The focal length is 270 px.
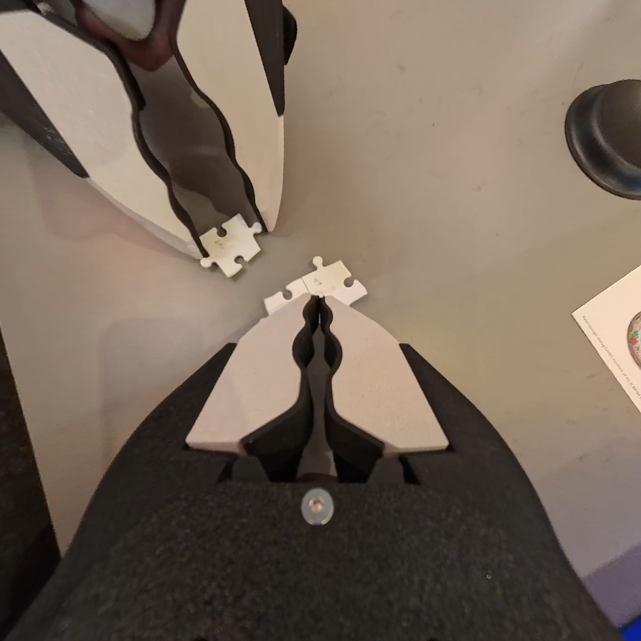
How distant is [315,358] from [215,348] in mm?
55

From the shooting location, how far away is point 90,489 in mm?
131

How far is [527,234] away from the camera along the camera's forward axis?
0.572ft

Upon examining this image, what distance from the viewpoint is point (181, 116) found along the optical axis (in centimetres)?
16.7

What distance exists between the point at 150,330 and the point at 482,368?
0.619ft

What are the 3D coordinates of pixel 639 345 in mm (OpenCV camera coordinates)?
(199, 15, 168)

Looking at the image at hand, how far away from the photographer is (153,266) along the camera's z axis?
0.151m

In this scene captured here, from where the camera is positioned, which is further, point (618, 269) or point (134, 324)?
point (618, 269)

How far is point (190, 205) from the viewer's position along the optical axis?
6.24 inches

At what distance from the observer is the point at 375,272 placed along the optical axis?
162 millimetres

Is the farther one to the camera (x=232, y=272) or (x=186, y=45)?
(x=232, y=272)

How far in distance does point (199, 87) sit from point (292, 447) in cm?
12.6

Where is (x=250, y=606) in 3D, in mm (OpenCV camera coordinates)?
(-10, 41, 39)

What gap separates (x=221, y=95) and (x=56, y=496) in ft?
0.635

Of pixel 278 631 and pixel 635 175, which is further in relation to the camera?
pixel 635 175

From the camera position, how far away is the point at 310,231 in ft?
0.533

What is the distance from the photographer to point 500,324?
0.535 feet
